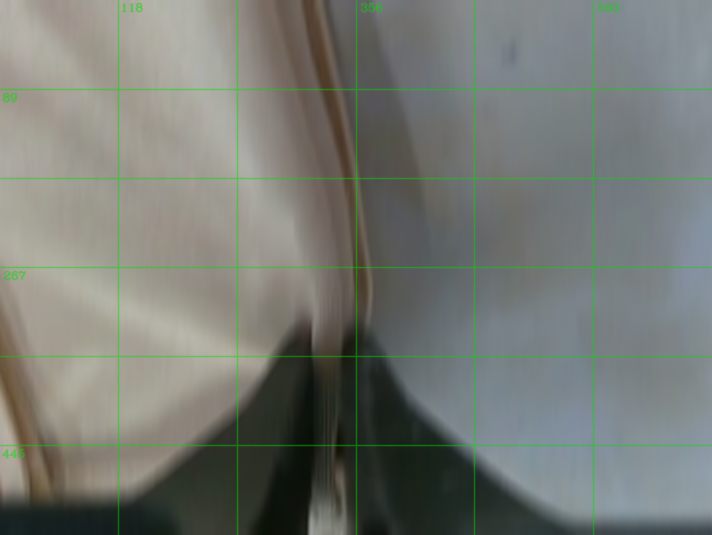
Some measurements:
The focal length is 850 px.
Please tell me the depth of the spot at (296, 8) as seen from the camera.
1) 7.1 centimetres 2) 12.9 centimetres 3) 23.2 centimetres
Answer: 2) 12.9 centimetres
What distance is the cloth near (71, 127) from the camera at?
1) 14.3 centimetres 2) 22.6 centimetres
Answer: 1) 14.3 centimetres
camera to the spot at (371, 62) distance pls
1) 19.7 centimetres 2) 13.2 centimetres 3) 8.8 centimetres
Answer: 2) 13.2 centimetres
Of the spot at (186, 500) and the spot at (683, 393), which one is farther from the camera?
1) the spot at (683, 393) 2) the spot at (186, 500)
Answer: 1) the spot at (683, 393)
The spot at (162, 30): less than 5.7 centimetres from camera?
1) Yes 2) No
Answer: 2) No
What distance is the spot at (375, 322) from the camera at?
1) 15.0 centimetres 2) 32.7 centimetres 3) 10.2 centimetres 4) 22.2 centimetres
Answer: 1) 15.0 centimetres
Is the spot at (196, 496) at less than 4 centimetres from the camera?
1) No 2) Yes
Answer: 1) No
